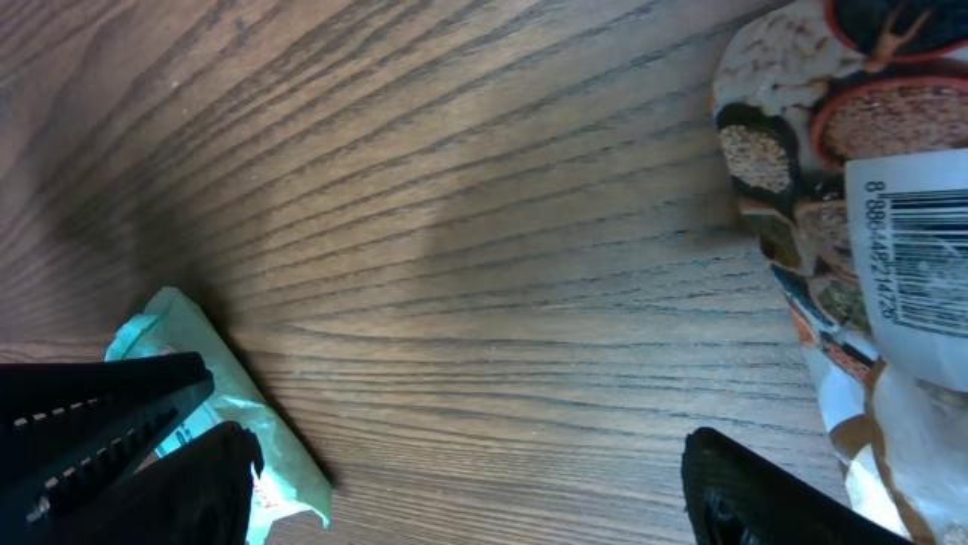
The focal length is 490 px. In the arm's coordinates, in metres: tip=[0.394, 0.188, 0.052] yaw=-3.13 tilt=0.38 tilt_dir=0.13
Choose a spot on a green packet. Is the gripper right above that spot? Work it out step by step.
Green packet: pixel (170, 330)
Going straight down, the gripper lands at: (555, 304)
Offset right in the image ≈ -0.159 m
Offset up in the image ≈ -0.041 m
Image right, in the arm's axes = (cos(yaw), sin(yaw)) = (cos(-3.13), sin(-3.13)) = (-1.000, -0.012)
Image up, in the arm's axes = (-sin(yaw), cos(yaw)) = (0.012, -1.000)
Move = offset right × image right + offset up × image up = -0.159 × (-1.000, -0.012) + (-0.041) × (0.012, -1.000) = (0.159, 0.043) m
New position = tip + move = (0.394, 0.188) + (0.159, 0.043) = (0.553, 0.231) m
Length of the move = √(0.159² + 0.043²) = 0.165 m
Lined up (within 0.02 m)? 0.165 ≥ 0.02, so no
